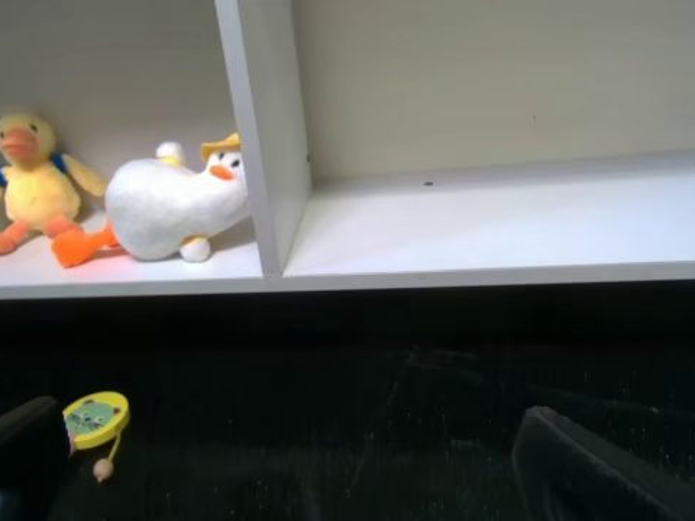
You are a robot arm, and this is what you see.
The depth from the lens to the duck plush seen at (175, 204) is 34.8 cm.
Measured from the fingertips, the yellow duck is 40.2 cm away.
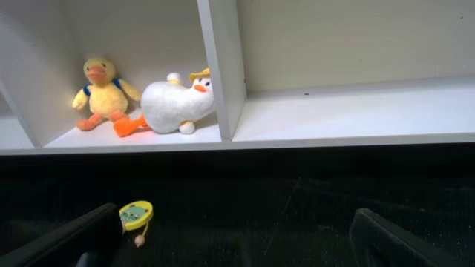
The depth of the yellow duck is 42.1 cm.
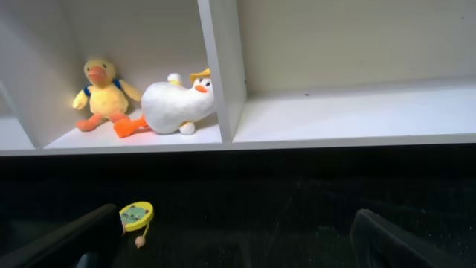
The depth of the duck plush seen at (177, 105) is 34.8 cm.
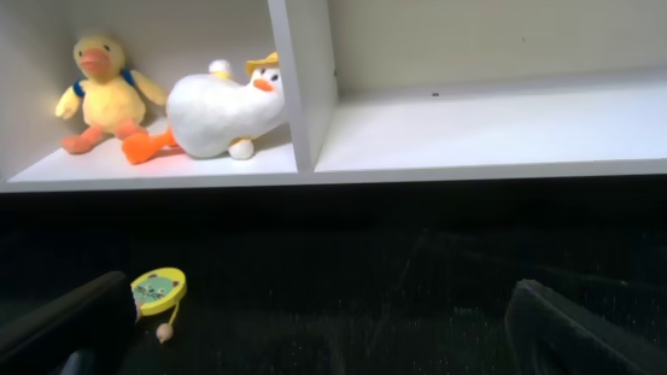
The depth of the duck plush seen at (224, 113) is 34.9 cm.
